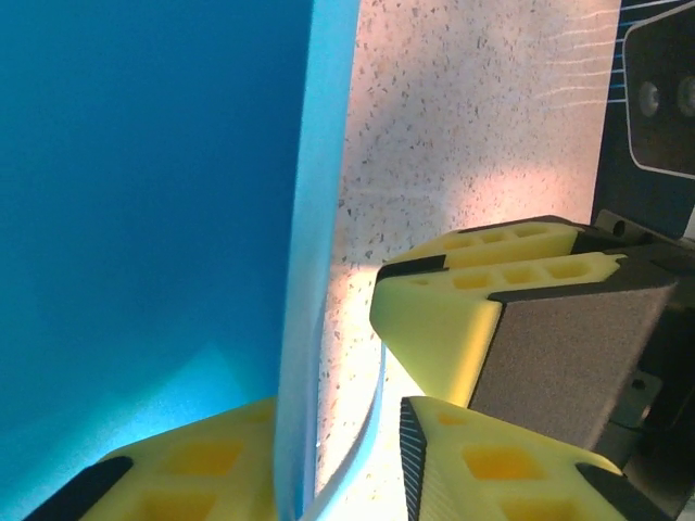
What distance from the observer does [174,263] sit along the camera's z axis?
95 millimetres

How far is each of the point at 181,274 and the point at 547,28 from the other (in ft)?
1.014

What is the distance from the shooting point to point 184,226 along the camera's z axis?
0.306 feet

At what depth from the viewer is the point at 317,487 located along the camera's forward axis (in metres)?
0.159

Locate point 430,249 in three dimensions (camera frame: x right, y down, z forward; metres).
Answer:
(0.027, -0.004, 0.139)

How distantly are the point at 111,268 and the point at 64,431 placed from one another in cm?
3.4

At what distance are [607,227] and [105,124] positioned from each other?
0.502 ft

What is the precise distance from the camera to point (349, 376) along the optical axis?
0.538 feet

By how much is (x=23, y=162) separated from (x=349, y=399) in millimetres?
131

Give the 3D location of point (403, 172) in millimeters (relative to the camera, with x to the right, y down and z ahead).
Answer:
(23, -36, 172)

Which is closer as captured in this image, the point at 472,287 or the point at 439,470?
the point at 439,470

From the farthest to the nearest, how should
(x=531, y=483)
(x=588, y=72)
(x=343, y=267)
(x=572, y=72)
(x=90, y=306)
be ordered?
(x=588, y=72) > (x=572, y=72) > (x=343, y=267) > (x=90, y=306) > (x=531, y=483)

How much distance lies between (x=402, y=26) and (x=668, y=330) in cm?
13.1

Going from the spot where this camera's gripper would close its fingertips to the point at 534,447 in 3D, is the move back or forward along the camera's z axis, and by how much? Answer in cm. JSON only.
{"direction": "back", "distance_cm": 2.7}

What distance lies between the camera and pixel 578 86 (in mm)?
383

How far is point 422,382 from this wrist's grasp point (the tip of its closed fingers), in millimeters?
27

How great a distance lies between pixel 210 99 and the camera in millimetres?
89

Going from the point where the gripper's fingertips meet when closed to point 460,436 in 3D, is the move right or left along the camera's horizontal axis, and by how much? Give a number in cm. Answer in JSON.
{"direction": "right", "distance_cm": 1.8}

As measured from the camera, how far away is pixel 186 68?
8.6cm

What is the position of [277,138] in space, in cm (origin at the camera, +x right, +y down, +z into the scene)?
(-1.7, -2.9, 10.0)

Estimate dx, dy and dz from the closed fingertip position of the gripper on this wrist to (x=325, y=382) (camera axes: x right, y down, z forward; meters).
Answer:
(-0.009, 0.010, 0.060)

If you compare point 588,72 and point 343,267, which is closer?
point 343,267

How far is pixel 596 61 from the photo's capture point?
0.431m

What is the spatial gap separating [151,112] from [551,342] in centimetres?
9.9

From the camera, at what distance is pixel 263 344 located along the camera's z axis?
111 mm

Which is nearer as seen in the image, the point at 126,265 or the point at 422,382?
the point at 126,265

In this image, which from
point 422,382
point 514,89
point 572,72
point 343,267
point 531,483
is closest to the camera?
point 531,483
